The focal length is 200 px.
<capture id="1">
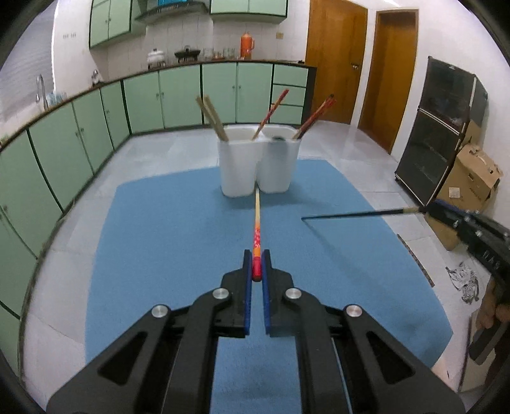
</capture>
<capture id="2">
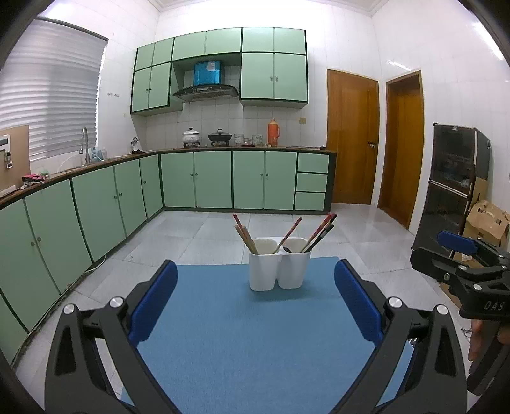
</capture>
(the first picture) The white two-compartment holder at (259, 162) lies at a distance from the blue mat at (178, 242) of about 197 millimetres.
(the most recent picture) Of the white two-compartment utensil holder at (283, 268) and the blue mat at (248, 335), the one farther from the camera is the white two-compartment utensil holder.
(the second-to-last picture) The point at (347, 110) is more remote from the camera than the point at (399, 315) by 2317 millimetres.
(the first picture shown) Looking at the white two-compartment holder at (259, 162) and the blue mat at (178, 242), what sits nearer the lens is the blue mat.
